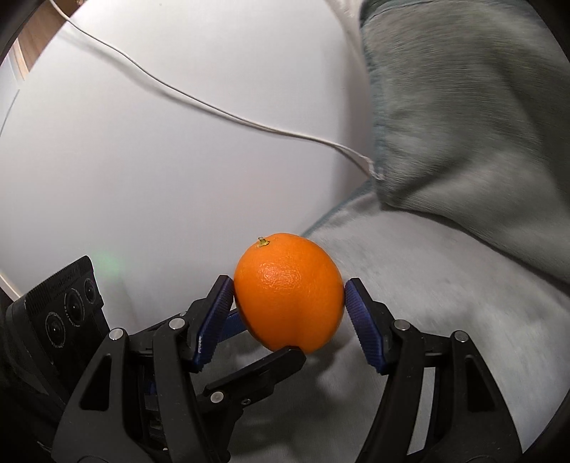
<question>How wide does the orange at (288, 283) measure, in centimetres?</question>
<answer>about 5.9 centimetres</answer>
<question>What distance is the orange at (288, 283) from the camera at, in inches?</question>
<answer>about 4.1 inches</answer>
